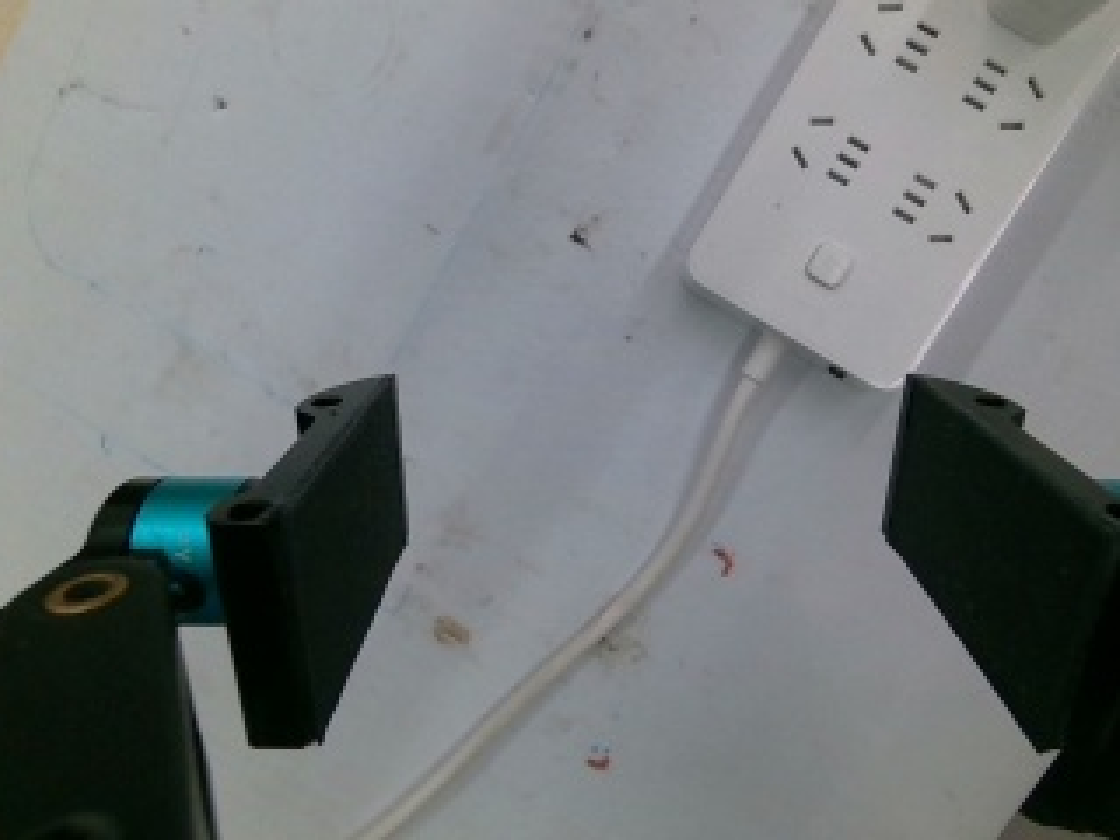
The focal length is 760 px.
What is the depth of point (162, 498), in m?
0.09
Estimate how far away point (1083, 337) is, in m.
0.27
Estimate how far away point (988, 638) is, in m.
0.09
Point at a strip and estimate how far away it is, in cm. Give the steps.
Position in the image: (904, 180)
Edge pixels: (803, 67), (1019, 204)
Apparent size = √((1019 - 803)² + (204 - 67)²) = 256 px
Actual size ≈ 8.4 cm
Depth = focal length · actual size / apparent size = 760 · 8.4 / 256 = 24.9 cm
